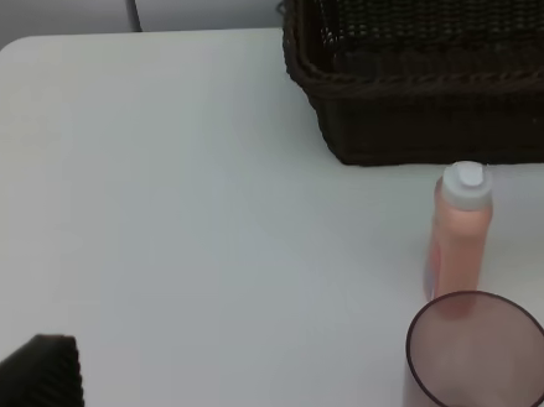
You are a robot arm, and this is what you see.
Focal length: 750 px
Direction in the image for moving the pink bottle to the cup? Answer up or down. Answer: Down
right or left: gripper position relative to the pink bottle in the photo? Answer: Left
Please indicate whether the cup is to the left or right of the robot's gripper in the image. Answer: Right
